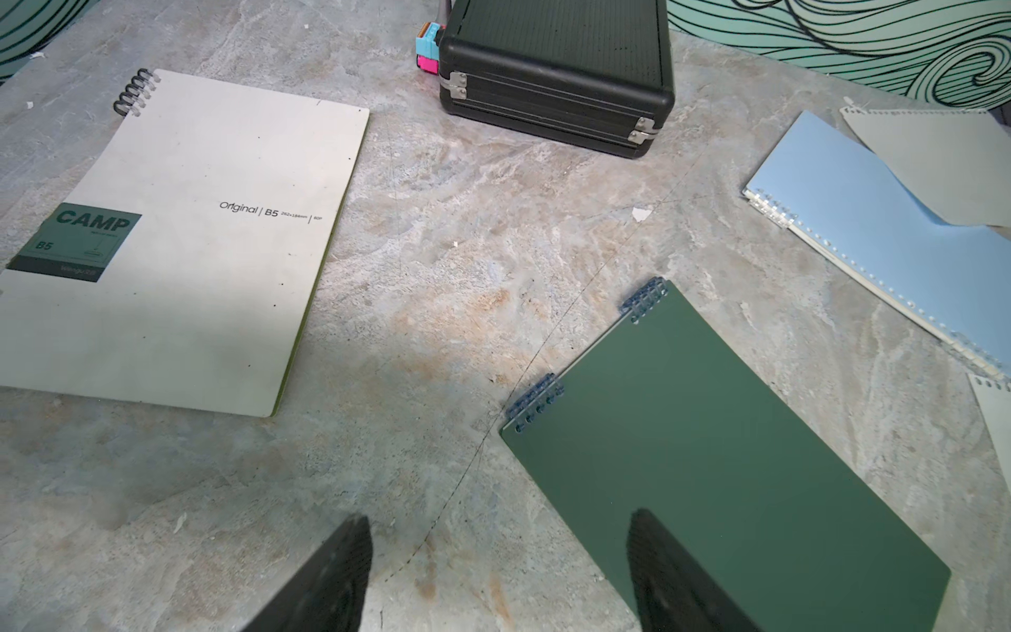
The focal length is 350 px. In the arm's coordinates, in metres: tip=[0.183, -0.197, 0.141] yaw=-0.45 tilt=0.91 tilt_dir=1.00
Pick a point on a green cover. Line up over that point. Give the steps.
Green cover: at (668, 433)
Going straight down, the gripper lands at: (464, 507)
Gap right in the image ≈ 0.143 m
Gap up in the image ≈ 0.045 m
Image right, in the arm's axes = (cos(yaw), sin(yaw)) = (cos(-0.45), sin(-0.45)) = (0.900, -0.435)
Image up, in the arm's axes = (-sin(yaw), cos(yaw)) = (0.435, 0.900)
Move = gap right × image right + gap up × image up = 0.143 × (0.900, -0.435) + 0.045 × (0.435, 0.900) = (0.148, -0.022) m
Goal = tip + move = (0.183, -0.197) + (0.148, -0.022) = (0.331, -0.219) m
Distance to move = √(0.148² + (-0.022)²) = 0.150 m
Lined up before moving (within 0.02 m)? 0.150 ≥ 0.02, so no
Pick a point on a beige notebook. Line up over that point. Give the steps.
Beige notebook: at (159, 284)
Going straight down, the gripper lands at: (464, 507)
Gap right in the image ≈ -0.213 m
Gap up in the image ≈ 0.129 m
Image right, in the arm's axes = (cos(yaw), sin(yaw)) = (cos(-0.45), sin(-0.45)) = (0.900, -0.435)
Image up, in the arm's axes = (-sin(yaw), cos(yaw)) = (0.435, 0.900)
Move = gap right × image right + gap up × image up = -0.213 × (0.900, -0.435) + 0.129 × (0.435, 0.900) = (-0.136, 0.209) m
Goal = tip + move = (0.183, -0.197) + (-0.136, 0.209) = (0.047, 0.012) m
Distance to move = √((-0.136)² + 0.209²) = 0.249 m
Lined up before moving (within 0.02 m)? 0.249 ≥ 0.02, so no
